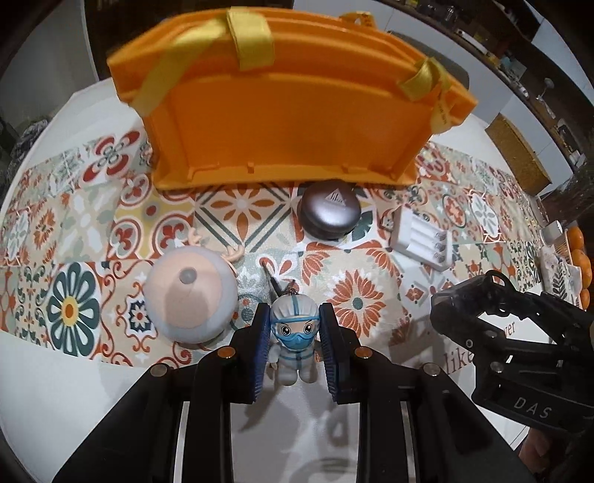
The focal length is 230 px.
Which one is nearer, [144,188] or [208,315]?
[208,315]

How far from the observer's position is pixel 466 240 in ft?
0.793

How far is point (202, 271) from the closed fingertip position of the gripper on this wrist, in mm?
66

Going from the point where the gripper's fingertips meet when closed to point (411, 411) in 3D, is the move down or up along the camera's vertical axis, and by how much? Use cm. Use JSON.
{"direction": "down", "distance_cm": 1.8}

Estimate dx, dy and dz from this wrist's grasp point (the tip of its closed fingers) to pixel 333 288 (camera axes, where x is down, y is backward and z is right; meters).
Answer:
(-0.005, -0.058, 0.033)

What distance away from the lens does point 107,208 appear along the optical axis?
0.179 metres

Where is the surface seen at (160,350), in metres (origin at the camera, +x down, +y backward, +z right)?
(0.077, -0.145, -0.105)

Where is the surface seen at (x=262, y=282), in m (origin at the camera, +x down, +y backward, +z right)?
(0.023, -0.181, -0.025)

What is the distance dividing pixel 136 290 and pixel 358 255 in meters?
0.199

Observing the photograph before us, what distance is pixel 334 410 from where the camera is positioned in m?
0.149

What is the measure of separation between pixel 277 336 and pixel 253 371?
38 millimetres

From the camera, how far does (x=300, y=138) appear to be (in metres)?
0.178

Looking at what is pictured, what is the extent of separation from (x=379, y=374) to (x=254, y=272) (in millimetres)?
136

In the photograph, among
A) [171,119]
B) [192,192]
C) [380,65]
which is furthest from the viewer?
[192,192]

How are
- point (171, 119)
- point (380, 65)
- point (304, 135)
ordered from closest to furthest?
point (380, 65)
point (171, 119)
point (304, 135)

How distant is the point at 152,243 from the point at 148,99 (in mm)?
123

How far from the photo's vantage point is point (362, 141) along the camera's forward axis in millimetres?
187

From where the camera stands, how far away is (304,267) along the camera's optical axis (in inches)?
7.53

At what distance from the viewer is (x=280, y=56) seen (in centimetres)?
9.6

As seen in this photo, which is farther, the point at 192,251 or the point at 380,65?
the point at 192,251

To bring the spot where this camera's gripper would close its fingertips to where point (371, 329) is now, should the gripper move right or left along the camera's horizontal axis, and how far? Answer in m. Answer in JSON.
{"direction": "right", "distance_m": 0.066}

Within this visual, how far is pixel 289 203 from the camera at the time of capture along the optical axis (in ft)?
0.699

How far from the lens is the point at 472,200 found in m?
0.281

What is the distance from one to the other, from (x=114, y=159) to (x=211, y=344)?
0.834ft

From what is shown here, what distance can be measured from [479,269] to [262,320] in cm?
28.9

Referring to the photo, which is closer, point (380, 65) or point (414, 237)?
point (380, 65)

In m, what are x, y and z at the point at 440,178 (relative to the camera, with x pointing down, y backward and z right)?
(-0.112, -0.280, 0.221)
